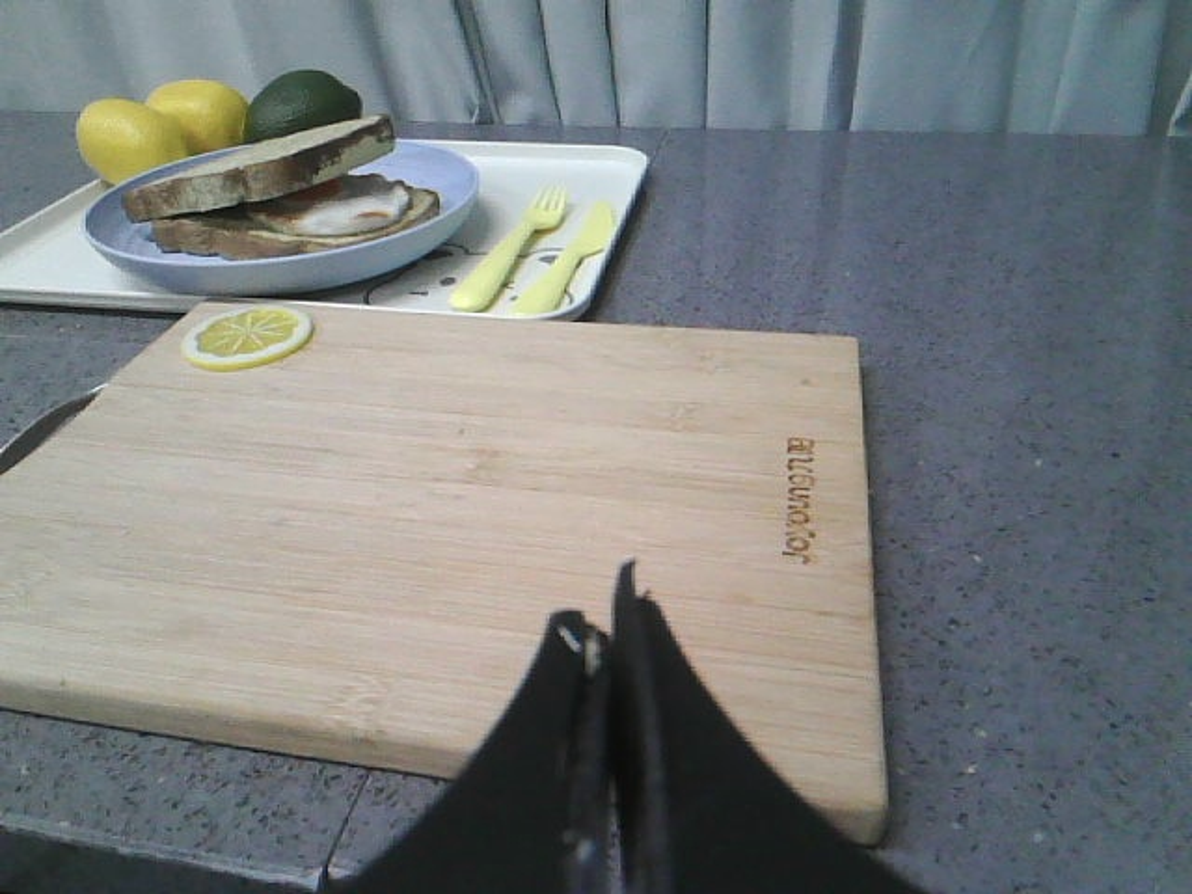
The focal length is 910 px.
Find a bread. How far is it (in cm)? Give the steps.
Pixel: (267, 168)
Opposite edges: (123, 205), (394, 137)
Size in pixels = √((394 − 123)² + (205 − 137)²) = 279 px
Physical size ≈ 15.9 cm
Distance from the camera = focal length × physical size ÷ size in pixels = 910 × 15.9 ÷ 279 = 51.9 cm
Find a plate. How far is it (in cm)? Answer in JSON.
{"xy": [436, 168], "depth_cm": 60.8}
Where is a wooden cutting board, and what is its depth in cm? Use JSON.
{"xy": [308, 554], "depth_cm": 31.4}
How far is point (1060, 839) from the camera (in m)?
0.237
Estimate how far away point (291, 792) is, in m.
0.258
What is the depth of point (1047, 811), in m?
0.244
